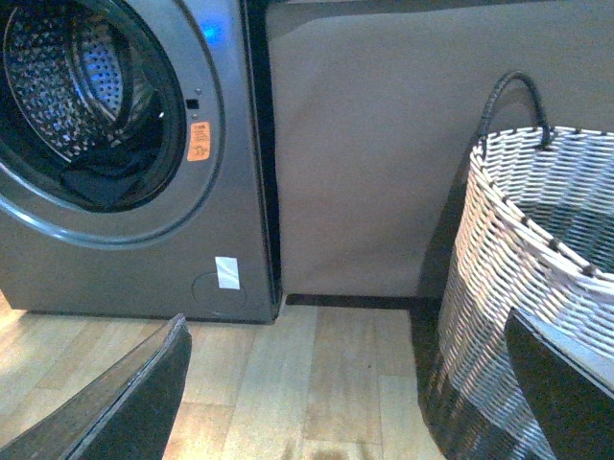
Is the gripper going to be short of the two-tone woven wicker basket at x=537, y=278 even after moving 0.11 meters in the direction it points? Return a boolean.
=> true
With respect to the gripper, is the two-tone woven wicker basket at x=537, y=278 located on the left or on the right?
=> right
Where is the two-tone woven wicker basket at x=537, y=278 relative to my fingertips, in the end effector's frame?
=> 0.209 meters to the right / 0.145 meters down / 0.214 meters forward
